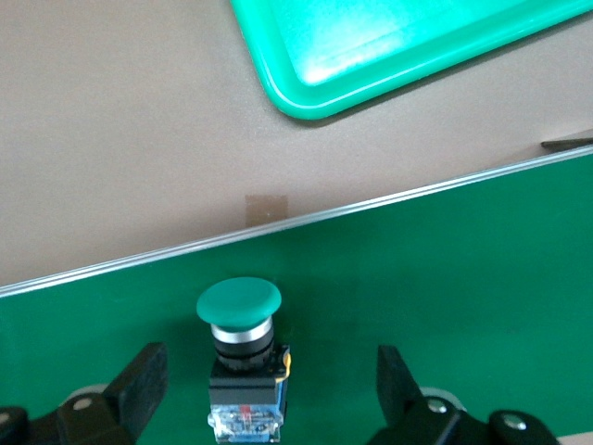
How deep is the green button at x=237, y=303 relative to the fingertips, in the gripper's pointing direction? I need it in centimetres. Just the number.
0.5
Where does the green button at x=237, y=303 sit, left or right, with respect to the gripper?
left
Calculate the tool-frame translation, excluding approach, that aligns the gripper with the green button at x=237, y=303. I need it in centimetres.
1.7 to the left and 2.3 up
